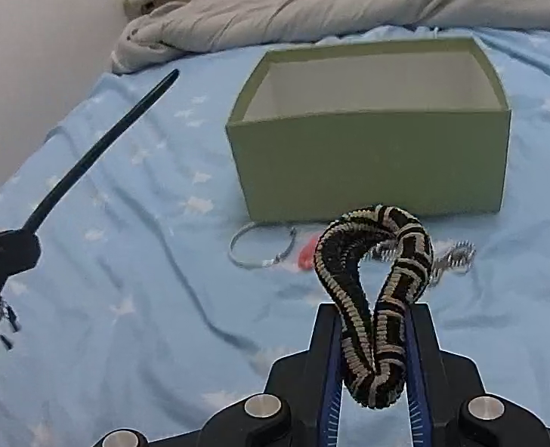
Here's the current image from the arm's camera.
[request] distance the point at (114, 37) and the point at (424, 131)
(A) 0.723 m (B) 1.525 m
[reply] B
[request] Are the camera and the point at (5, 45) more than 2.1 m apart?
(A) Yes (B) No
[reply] B
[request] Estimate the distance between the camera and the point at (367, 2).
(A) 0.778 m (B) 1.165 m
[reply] A
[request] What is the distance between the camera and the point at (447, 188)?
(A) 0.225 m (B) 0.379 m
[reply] B
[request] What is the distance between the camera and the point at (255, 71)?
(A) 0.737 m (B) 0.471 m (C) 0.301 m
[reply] B
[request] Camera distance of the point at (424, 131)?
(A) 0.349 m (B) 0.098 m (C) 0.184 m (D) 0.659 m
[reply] A
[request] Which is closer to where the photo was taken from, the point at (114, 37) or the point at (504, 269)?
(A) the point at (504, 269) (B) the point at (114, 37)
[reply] A
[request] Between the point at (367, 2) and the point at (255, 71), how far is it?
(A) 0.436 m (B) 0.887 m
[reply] A
